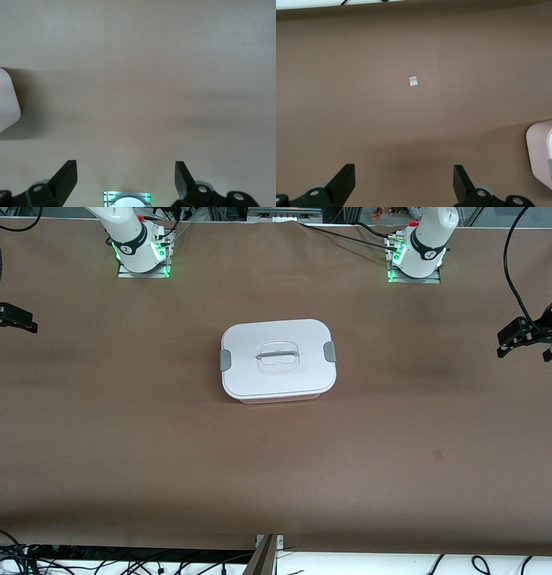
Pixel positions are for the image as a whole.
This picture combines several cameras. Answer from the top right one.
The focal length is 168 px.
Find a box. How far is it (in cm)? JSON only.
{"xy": [538, 150], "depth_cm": 46.8}
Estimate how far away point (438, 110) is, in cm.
52.3
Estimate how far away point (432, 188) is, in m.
0.539
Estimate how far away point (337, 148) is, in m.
0.536
